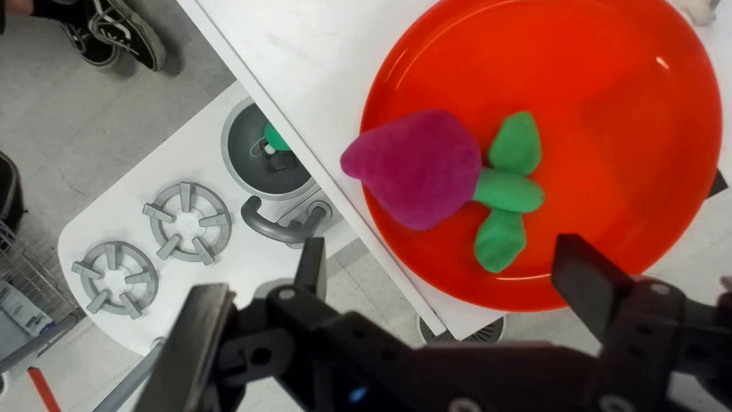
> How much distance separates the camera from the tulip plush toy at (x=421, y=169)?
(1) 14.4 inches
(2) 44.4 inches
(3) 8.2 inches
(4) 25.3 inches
3
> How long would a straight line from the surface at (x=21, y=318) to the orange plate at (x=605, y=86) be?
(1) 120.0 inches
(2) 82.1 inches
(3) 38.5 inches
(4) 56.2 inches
4
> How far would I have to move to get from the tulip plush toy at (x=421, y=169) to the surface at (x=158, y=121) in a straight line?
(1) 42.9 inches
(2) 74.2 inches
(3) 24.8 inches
1
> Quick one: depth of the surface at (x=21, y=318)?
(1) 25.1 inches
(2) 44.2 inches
2
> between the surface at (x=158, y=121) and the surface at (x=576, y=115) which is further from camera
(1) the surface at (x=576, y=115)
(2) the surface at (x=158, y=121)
2
